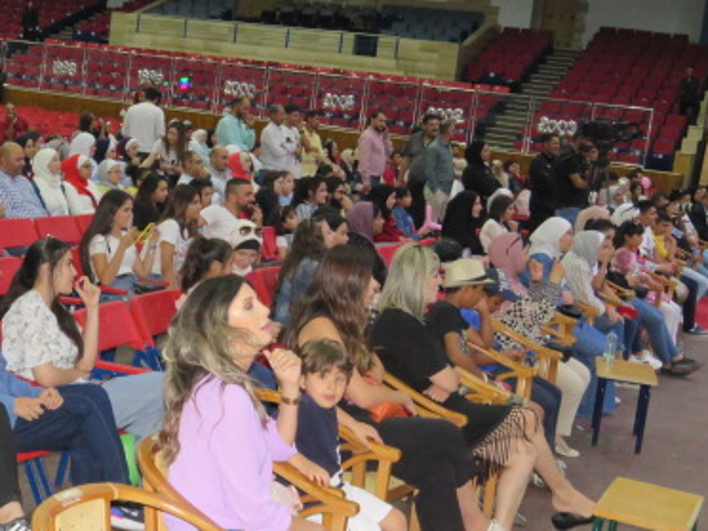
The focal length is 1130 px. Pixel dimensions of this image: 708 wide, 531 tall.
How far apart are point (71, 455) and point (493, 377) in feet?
8.25

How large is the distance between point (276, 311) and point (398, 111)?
11.5 metres

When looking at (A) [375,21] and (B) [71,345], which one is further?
(A) [375,21]

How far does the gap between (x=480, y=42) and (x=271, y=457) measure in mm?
20586

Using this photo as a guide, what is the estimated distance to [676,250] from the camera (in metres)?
11.1

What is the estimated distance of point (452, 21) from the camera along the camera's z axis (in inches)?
921

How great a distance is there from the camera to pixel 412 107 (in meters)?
17.1

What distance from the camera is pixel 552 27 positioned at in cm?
2452

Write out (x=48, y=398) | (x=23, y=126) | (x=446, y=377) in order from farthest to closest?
(x=23, y=126)
(x=446, y=377)
(x=48, y=398)

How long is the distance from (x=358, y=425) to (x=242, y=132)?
312 inches

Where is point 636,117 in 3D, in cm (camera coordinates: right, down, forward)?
(416, -220, 1711)

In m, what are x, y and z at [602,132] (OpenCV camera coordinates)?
(2.83, -1.53, 13.22)

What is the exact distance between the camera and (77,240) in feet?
25.3

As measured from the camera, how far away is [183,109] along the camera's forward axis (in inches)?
717

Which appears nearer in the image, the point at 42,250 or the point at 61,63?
the point at 42,250

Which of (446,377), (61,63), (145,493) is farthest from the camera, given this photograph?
(61,63)

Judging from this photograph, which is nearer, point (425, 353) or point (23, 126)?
point (425, 353)

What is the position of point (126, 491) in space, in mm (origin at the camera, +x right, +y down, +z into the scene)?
(-566, 564, 2782)

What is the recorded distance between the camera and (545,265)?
7.43 meters

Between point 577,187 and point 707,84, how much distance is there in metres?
11.6

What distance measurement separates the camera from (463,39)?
22.7m

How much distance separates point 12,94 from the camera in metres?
19.3

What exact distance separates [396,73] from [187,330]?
18728 mm
